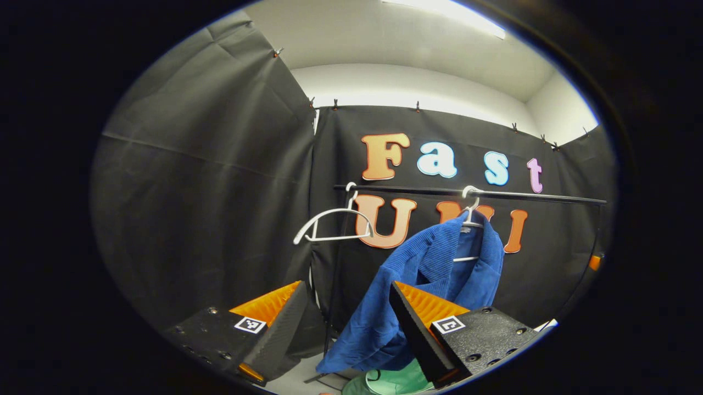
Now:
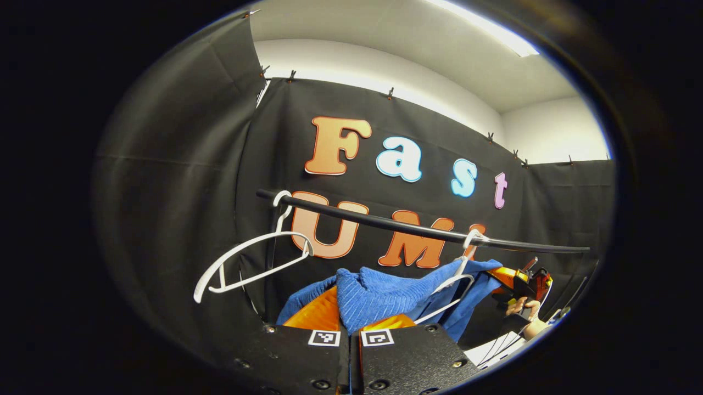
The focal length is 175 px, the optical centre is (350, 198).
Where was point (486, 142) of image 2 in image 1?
[511, 132]
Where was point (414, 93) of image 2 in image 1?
[438, 100]
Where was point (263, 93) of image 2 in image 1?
[317, 121]
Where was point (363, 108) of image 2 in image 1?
[399, 123]
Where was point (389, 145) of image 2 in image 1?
[425, 150]
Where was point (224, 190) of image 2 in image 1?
[301, 197]
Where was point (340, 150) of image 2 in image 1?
[388, 159]
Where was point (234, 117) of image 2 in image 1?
[300, 142]
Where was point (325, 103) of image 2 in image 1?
[368, 123]
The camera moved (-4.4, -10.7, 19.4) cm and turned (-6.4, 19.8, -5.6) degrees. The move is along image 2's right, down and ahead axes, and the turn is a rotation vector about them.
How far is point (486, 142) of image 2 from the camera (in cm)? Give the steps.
Same point in image 1: (511, 132)
Lens distortion: too large to triangulate
Depth by eye ≈ 87.0 cm
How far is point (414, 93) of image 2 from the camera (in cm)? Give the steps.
Same point in image 1: (438, 100)
Lens distortion: too large to triangulate
Depth by eye ≈ 96.7 cm
